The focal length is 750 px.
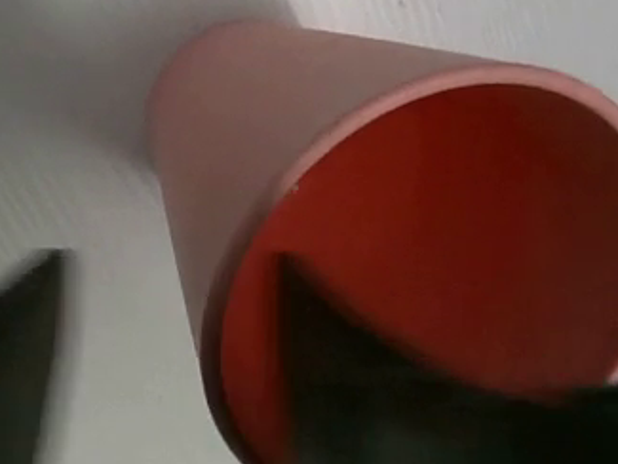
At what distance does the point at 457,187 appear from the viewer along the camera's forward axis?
18.1 centimetres

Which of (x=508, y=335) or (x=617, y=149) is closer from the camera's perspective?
(x=617, y=149)

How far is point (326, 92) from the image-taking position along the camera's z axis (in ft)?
0.407

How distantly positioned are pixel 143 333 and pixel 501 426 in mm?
231

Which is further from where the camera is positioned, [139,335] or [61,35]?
[139,335]

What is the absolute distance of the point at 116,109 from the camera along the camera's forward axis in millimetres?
224

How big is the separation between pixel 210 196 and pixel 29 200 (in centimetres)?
11.9

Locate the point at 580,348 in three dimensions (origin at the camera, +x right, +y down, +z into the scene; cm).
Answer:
(5.2, 2.2, 15.6)

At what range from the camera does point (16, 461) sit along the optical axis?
98mm

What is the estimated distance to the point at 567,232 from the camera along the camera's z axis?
15.8 cm

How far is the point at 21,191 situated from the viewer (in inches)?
8.79

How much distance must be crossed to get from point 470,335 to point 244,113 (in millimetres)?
71

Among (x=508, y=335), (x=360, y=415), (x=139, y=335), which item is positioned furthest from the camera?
(x=139, y=335)

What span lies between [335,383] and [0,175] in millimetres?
168

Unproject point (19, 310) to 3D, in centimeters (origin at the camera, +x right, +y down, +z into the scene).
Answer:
(-4.1, 1.1, 10.2)

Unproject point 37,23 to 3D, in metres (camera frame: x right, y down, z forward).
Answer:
(-0.079, -0.061, 0.205)

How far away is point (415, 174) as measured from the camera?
0.193 meters

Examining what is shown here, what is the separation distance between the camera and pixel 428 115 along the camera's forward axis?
0.607 feet

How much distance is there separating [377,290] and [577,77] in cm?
14.2

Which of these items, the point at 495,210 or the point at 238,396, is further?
the point at 495,210

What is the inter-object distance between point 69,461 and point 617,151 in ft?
0.714

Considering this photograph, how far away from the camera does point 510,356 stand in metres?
0.163

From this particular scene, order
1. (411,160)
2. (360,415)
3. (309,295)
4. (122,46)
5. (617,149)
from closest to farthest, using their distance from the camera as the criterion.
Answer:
(360,415), (309,295), (617,149), (411,160), (122,46)
